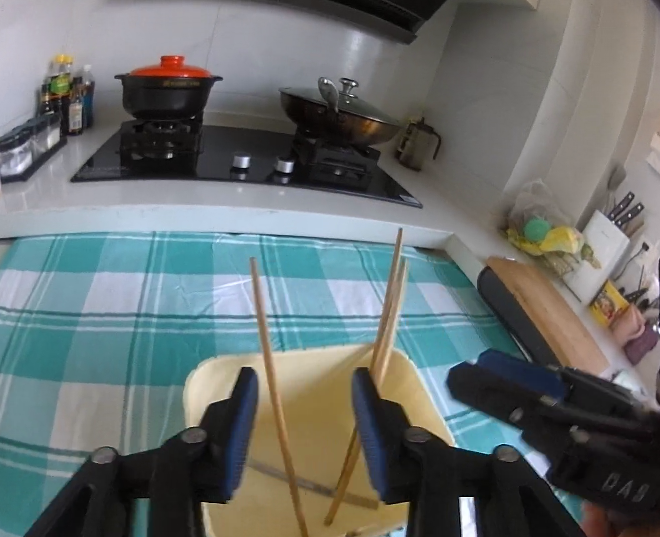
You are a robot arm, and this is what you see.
Am I right that point (163, 326) is closer to the camera than the cream tub at pixel (425, 407), or not?
=> No.
What's the range from the camera to the checked tabletop at pixel (104, 340)? Tell me briefly.
=> About 10.6 inches.
How far is point (174, 203) from me, looking through this camera? Answer in a sentence.
=> The depth is 16.7 inches.
Would you say point (398, 89) or point (194, 210) is farther from the camera? Answer in a sentence.
=> Point (398, 89), it's more distant.
Which is closer to where the photo was taken from, point (535, 399) or point (269, 307)? Tell me briefly.
=> Should be point (535, 399).
Point (451, 126) is how far from the camera? Tell me briefly.
=> Approximately 36.4 inches.
Measure the straight-line distance from the cream tub at pixel (425, 407) to the checked tabletop at pixel (104, 340). Answer in a sentence.
=> It comes to 12.9 inches.
